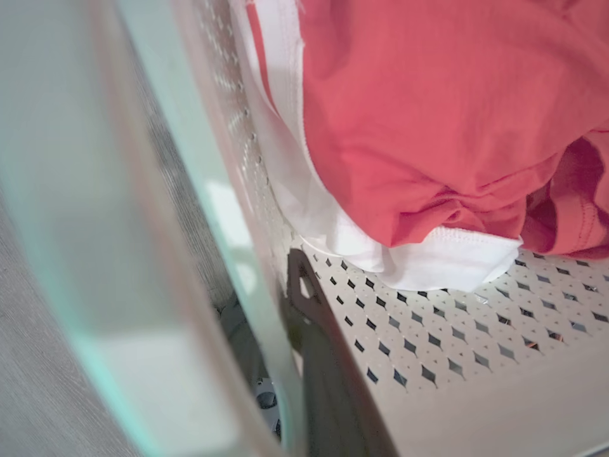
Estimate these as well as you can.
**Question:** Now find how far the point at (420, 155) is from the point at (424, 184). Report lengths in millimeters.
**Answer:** Roughly 18 mm in a straight line.

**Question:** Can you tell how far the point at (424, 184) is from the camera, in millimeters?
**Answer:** Maybe 132 mm.

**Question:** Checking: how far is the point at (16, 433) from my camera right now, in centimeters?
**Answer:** About 50.4 cm.

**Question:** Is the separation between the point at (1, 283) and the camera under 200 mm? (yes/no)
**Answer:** no

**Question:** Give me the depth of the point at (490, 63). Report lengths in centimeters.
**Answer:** Somewhere near 10.9 cm.

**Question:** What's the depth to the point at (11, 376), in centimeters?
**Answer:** 45.8 cm, roughly.

